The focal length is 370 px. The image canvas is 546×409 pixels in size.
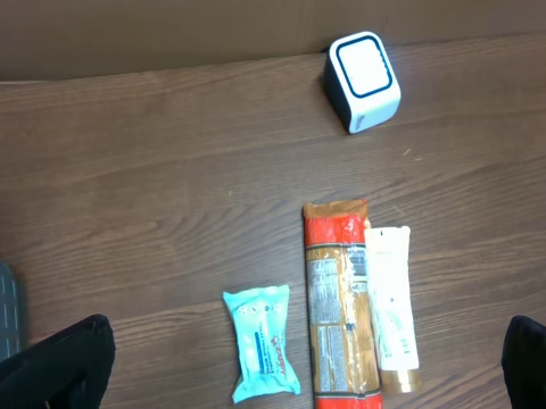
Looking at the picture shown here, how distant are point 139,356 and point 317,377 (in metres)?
0.223

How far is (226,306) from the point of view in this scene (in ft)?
1.618

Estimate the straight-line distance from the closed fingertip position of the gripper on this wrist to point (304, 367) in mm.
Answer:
416

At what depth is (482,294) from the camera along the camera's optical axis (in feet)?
1.663

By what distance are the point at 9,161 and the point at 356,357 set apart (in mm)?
546

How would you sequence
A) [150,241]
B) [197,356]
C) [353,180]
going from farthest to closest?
[353,180] > [150,241] > [197,356]

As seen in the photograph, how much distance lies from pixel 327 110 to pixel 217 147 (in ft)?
0.612

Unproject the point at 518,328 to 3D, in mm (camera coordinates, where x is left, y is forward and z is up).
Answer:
(-57, 81, -29)

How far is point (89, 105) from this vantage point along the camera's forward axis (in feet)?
1.929

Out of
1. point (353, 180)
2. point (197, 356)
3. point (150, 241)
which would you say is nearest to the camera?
point (197, 356)

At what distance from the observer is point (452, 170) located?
573mm

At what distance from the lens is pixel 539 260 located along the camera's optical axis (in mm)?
526

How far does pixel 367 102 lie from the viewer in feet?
1.753

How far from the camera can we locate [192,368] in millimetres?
467

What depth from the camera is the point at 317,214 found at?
513mm

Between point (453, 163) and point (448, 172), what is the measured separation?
2.0cm

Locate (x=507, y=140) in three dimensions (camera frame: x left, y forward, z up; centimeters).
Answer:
(-40.1, 59.6, 11.0)

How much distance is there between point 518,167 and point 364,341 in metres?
0.397

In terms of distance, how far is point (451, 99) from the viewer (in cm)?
61.9

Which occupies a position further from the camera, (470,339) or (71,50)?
(71,50)

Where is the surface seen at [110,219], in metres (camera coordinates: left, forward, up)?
(0.222, 0.528, -0.021)

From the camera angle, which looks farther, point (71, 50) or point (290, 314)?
point (71, 50)

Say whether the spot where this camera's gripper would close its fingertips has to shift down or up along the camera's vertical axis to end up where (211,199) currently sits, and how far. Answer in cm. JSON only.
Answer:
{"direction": "up", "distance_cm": 4.1}

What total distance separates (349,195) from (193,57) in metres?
0.336

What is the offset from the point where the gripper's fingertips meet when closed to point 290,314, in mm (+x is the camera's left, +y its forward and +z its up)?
(-17, 397, -112)

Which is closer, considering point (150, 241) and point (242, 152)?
point (150, 241)

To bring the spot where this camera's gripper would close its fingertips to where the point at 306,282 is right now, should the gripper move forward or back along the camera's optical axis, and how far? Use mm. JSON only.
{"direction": "forward", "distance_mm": 408}
